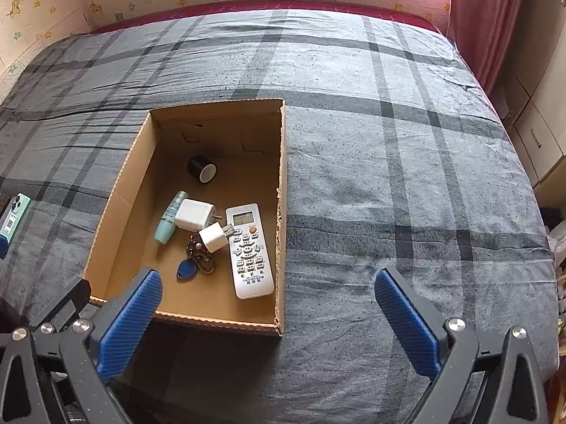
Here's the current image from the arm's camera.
How far are the cardboard box located at column 243, row 135 and the white remote located at column 252, row 276 from each other? Reply in plain English. -> A string stretched from the cardboard box located at column 243, row 135 to the white remote located at column 252, row 276 would measure 222 mm.
i need the depth for the cardboard box located at column 243, row 135
Reply in plain English. -> The camera is separated from the cardboard box located at column 243, row 135 by 409 mm.
Determine the physical width of the white remote located at column 252, row 276. Reply in plain English. -> A gripper closing on the white remote located at column 252, row 276 needs an opening of about 46 mm.
